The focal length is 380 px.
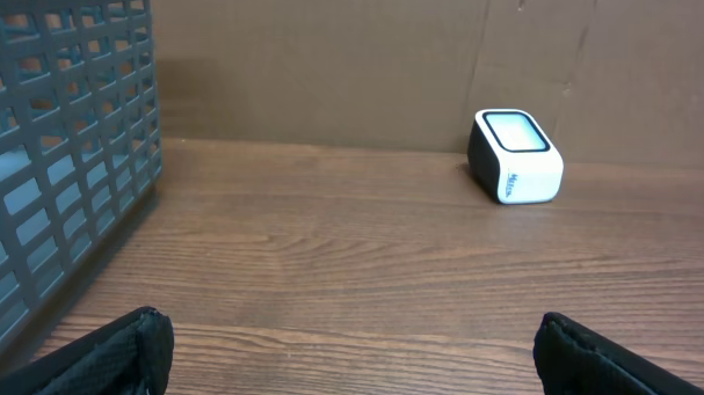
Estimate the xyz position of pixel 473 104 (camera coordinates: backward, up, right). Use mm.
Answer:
(-592, 146, 191)

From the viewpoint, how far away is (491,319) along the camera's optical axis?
1.055 feet

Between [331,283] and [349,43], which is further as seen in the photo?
[349,43]

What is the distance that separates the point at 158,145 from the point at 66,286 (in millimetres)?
171

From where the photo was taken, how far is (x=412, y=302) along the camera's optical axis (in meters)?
0.333

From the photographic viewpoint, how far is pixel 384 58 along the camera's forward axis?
22.33 inches

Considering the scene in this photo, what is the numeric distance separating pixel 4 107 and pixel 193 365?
19.9 centimetres

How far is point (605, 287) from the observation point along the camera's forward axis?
1.188ft

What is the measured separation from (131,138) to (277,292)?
0.656ft

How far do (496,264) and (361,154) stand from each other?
0.292 metres

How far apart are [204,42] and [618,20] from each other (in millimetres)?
601

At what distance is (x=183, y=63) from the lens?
0.593 meters

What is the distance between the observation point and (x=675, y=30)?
1.724 feet

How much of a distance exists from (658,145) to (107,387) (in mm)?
772

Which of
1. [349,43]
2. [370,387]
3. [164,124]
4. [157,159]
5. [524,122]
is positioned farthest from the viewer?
[164,124]

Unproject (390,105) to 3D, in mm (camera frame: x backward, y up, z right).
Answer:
(-602, 146, 61)

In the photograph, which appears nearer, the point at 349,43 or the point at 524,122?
the point at 524,122

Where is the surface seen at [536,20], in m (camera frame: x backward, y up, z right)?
(-0.528, 0.250, 0.260)

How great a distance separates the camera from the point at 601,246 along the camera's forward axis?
42.0 cm

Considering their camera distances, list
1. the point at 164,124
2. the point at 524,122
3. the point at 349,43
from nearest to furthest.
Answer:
1. the point at 524,122
2. the point at 349,43
3. the point at 164,124

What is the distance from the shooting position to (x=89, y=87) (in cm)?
27.8

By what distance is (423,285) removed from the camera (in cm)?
35.2

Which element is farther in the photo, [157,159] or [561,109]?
[561,109]
